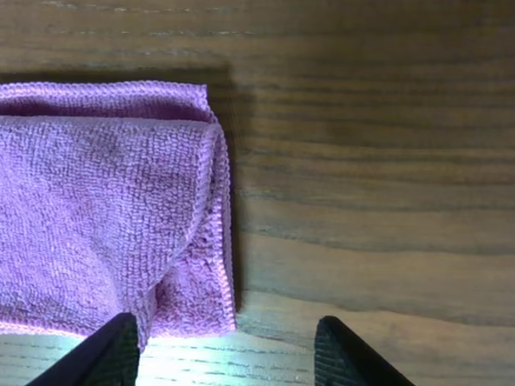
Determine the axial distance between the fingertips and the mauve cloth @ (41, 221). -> about 5.7 centimeters
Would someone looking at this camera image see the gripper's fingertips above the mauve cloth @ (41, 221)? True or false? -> false
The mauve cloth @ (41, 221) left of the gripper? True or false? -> true
